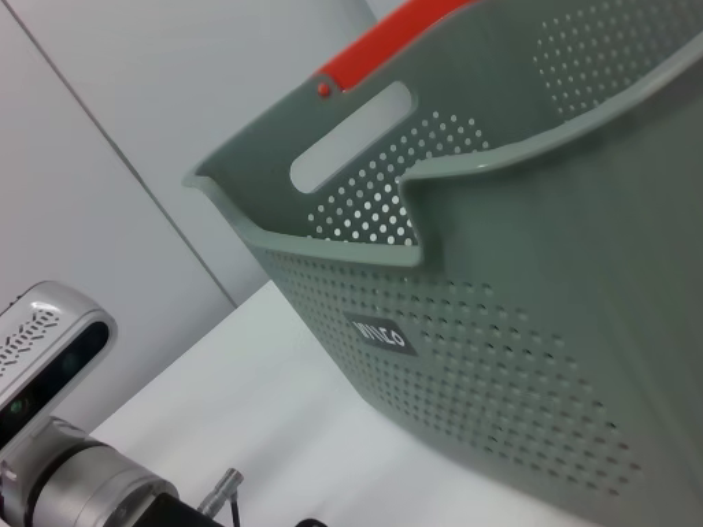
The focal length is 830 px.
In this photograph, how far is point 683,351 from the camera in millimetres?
254

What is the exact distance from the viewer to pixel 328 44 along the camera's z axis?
94.1 centimetres

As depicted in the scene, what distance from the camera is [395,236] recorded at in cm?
58.7

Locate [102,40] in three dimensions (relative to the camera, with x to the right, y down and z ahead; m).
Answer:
(-0.249, -0.223, 0.827)

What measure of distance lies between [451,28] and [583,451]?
33.9 centimetres

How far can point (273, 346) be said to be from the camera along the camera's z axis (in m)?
0.74

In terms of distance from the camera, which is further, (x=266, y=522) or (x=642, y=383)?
(x=266, y=522)

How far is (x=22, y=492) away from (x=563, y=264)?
280 mm

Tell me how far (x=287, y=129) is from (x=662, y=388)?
0.34 metres

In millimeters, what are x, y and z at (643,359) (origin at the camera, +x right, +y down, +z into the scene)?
(90, 29, 259)

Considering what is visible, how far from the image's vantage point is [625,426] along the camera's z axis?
11.29 inches

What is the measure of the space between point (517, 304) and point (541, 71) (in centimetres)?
32.3

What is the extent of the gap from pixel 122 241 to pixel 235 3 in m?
0.28

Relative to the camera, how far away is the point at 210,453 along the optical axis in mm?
639

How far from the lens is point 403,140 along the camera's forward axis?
1.915 ft

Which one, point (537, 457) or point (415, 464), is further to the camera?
point (415, 464)

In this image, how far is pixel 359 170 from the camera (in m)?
0.57

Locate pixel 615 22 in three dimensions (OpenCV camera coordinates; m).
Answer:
(0.156, -0.143, 0.492)

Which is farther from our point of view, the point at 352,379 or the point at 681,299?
the point at 352,379

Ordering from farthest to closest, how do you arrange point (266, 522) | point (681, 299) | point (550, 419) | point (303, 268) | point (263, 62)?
point (263, 62), point (266, 522), point (303, 268), point (550, 419), point (681, 299)

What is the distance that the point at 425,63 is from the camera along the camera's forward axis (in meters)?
0.57

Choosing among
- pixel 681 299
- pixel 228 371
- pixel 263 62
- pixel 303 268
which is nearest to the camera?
pixel 681 299

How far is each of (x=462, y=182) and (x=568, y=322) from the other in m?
0.06
